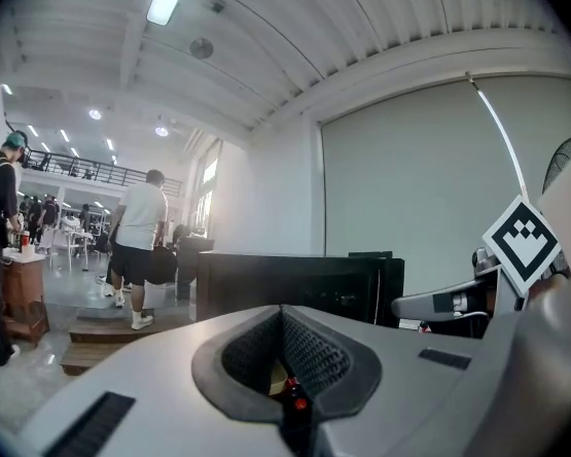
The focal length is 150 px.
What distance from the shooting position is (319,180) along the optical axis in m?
1.735

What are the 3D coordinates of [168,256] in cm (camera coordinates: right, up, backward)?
(-167.6, -40.1, -188.9)

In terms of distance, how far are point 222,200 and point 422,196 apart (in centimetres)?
323.3

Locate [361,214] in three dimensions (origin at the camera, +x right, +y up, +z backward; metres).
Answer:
(0.749, 0.139, -1.449)

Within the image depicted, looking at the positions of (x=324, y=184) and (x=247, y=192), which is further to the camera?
(x=247, y=192)

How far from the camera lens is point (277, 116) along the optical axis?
207.8 centimetres

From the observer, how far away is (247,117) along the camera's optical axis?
7.275ft

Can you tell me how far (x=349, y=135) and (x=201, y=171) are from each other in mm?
6445

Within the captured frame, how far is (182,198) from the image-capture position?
20.720ft

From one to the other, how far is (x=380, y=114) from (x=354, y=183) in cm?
88.9

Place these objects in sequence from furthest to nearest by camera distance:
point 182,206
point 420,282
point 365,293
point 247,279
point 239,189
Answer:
point 182,206 > point 239,189 > point 420,282 > point 365,293 > point 247,279

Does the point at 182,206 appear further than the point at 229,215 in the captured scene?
Yes

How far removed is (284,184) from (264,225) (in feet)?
1.924

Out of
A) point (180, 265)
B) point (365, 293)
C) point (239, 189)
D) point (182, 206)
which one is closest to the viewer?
point (365, 293)

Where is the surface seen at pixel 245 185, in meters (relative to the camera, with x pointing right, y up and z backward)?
(-0.675, 0.726, -2.539)

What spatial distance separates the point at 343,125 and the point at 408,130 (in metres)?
0.794

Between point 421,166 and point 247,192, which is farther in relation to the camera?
point 247,192

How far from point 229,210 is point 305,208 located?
1.725 m

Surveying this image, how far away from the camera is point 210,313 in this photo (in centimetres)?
23.7

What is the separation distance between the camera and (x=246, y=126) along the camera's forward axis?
7.908 ft

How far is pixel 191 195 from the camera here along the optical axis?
20.712ft

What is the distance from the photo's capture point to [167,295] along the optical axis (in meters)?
1.928

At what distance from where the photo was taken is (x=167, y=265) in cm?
184.9
